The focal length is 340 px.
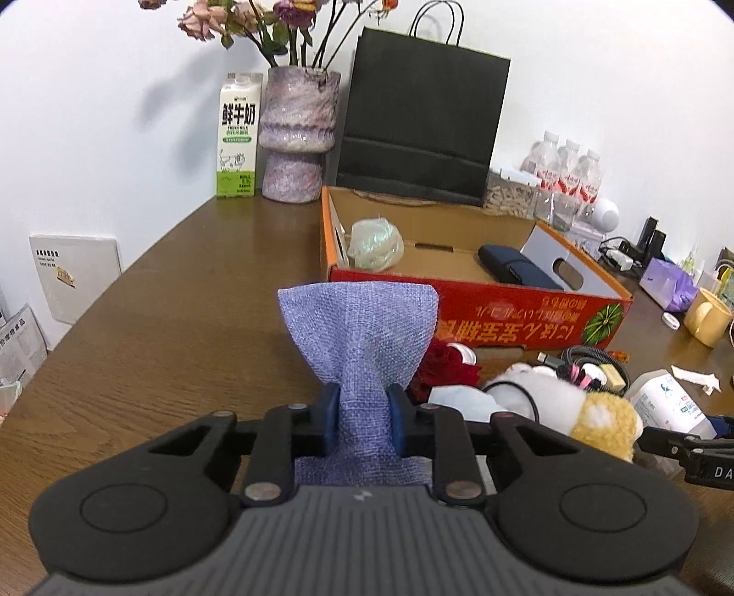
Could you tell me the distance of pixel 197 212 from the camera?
501 millimetres

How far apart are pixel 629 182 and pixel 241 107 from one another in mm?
890

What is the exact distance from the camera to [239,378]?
0.235 m

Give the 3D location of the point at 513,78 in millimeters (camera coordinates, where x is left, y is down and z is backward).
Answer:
(-302, -463, -533)

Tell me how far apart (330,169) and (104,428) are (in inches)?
21.89

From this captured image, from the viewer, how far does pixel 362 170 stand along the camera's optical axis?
21.46 inches

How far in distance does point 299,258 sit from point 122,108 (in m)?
0.636

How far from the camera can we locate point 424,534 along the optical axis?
0.048 metres

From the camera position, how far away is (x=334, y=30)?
0.488 metres

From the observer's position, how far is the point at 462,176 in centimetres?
54.7

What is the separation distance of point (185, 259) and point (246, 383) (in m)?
0.217

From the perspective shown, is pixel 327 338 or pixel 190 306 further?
pixel 190 306

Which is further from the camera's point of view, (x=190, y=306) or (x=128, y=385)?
(x=190, y=306)

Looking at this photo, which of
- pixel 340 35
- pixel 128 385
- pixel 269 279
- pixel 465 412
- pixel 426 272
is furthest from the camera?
pixel 340 35

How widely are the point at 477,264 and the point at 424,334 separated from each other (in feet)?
1.060

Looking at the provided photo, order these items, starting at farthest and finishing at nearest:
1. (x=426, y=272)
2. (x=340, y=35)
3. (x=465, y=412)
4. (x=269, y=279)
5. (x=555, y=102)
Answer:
(x=555, y=102) > (x=340, y=35) > (x=426, y=272) > (x=269, y=279) > (x=465, y=412)

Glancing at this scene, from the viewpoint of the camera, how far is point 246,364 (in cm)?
24.7

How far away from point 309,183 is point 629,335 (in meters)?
0.566

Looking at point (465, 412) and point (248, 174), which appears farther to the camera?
point (248, 174)

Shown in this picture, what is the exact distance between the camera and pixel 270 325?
29.1 cm

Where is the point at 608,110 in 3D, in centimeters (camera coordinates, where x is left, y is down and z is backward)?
(-56.0, -45.1, -53.9)

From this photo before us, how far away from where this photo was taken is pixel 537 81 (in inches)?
20.82

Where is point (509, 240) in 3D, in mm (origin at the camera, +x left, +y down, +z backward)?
(-226, -102, -492)
